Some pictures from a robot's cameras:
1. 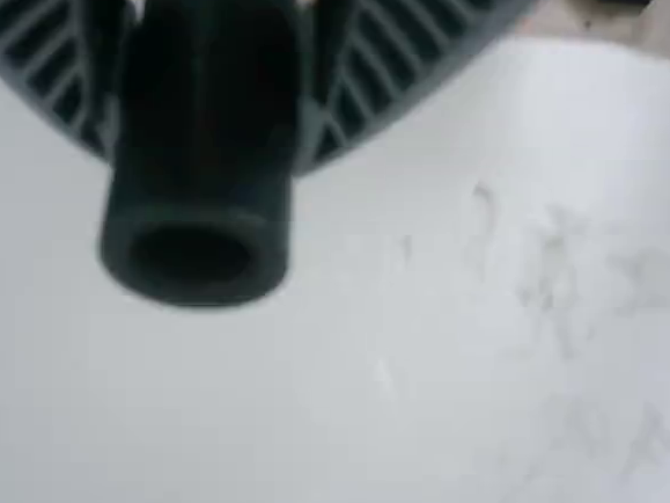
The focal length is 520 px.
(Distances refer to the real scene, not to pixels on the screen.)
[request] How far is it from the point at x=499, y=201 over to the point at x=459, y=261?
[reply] 3.0 cm.
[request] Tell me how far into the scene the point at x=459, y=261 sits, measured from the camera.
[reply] 23.0 cm.
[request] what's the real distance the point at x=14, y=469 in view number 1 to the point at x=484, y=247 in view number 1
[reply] 25.3 cm.
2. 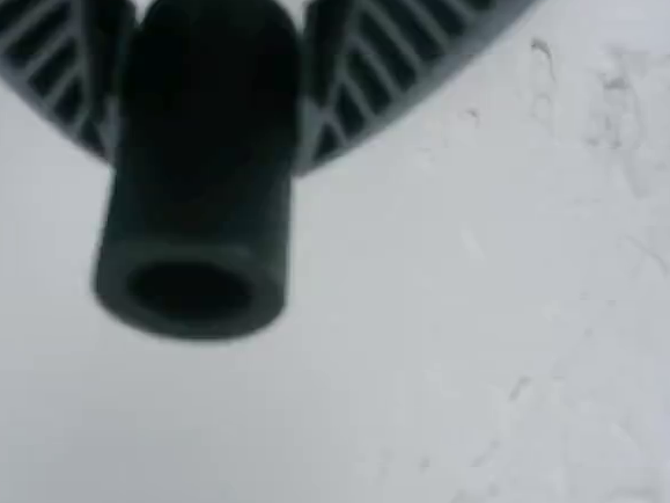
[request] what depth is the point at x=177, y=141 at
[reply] 6.0 cm.
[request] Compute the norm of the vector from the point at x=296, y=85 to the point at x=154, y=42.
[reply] 1.9 cm.
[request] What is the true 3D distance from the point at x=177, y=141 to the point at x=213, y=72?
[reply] 1.0 cm.
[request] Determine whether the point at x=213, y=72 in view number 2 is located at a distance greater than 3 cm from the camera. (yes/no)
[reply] Yes.
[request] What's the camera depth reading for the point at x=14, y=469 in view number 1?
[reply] 26.0 cm.
